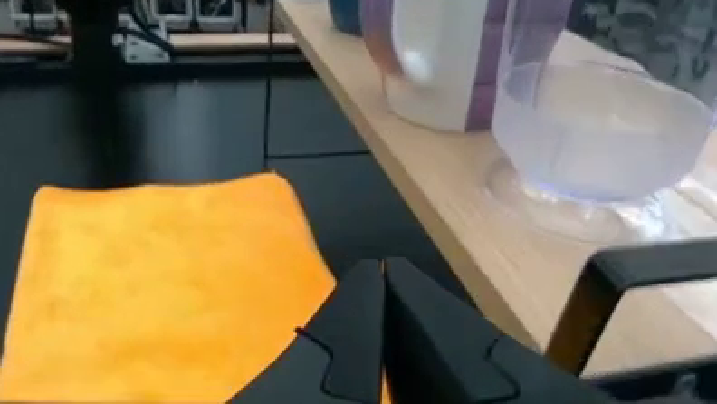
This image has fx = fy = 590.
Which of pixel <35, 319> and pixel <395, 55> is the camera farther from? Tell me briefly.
Looks like pixel <35, 319>.
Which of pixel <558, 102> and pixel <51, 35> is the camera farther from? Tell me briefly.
Looks like pixel <51, 35>.
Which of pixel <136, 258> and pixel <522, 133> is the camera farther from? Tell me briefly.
Looks like pixel <136, 258>.
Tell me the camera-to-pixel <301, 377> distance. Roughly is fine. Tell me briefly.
Approximately 6 cm.
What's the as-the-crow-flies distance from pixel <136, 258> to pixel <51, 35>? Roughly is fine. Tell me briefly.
46 cm
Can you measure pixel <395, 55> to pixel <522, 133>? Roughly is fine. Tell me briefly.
About 6 cm, straight-line.
